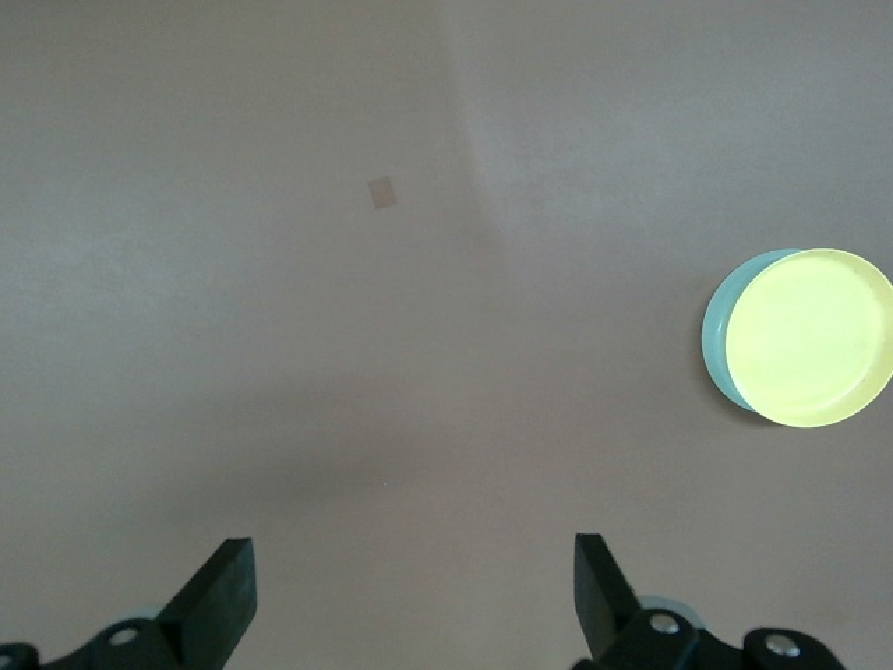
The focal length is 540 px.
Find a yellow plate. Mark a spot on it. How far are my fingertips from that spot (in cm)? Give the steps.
Where the fingertips would meet: pixel (416, 545), depth ≈ 16.4 cm
Yellow plate: pixel (811, 324), depth ≈ 57.0 cm
Ahead = object depth - fingertip depth = 57.0 - 16.4 = 40.6 cm
Right of the fingertips ≈ 39.4 cm
Down from the fingertips ≈ -8.0 cm
Distance = √(ahead² + right² + down²) = √(40.6² + 39.4² + (-8.0)²) = 57.1 cm
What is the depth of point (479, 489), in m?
0.610
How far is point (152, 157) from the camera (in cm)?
55.9
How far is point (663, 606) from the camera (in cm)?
62.8
